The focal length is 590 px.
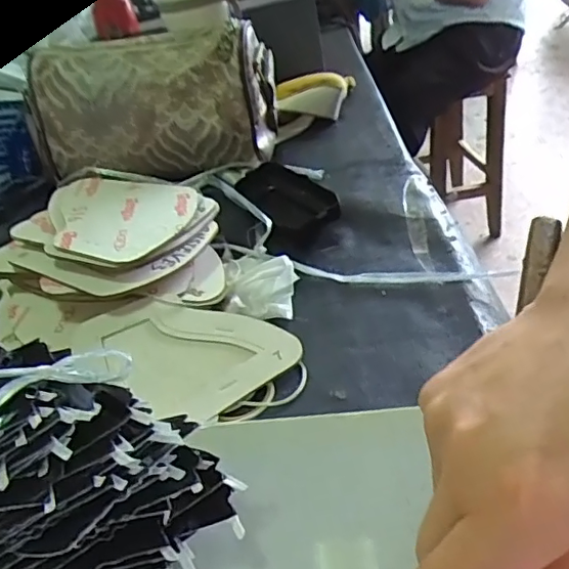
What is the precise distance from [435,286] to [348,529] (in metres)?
0.215

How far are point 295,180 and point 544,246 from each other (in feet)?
1.024

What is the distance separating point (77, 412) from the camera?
0.240 meters

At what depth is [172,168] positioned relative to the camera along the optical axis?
1.959 ft

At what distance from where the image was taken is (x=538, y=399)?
17.9 centimetres

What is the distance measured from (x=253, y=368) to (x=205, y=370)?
0.030 m

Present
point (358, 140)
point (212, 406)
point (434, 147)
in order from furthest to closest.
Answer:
point (434, 147), point (358, 140), point (212, 406)

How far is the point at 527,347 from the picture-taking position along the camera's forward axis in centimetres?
19.9

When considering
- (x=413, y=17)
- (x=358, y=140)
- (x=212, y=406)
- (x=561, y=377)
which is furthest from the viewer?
(x=413, y=17)

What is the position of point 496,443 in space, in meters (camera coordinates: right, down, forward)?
(0.062, 0.046, 0.172)

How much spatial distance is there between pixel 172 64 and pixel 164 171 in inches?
4.04

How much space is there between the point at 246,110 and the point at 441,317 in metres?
0.283

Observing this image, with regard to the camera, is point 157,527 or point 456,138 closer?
point 157,527

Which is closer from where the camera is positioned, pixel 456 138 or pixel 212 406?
pixel 212 406

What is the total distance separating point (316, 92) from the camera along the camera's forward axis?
69.2 cm

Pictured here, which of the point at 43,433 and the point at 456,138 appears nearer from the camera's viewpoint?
the point at 43,433

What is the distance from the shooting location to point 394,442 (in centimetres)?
29.7

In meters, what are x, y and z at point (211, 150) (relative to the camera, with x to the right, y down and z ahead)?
(-0.073, -0.132, 0.588)

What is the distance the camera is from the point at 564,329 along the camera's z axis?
19.9cm

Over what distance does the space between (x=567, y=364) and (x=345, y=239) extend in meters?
0.323

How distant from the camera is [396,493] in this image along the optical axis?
0.903 feet

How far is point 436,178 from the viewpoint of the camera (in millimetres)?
1924

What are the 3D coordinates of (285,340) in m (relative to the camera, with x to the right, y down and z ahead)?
(0.000, 0.036, 0.387)
